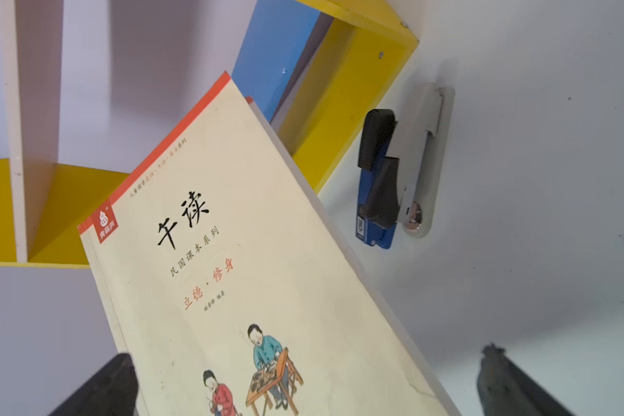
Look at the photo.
1. Which way, up or down in its own camera frame, should the end effector shift to point directly at the large cream book near column 290, row 399? Reply in plain English.
Direction: down.
2. Project the fingertip-to-large cream book near column 290, row 399 vector onto the approach axis: how long is it? Report lengths in centimetres. Round it. Reply in plain English.
Estimated 5 centimetres.
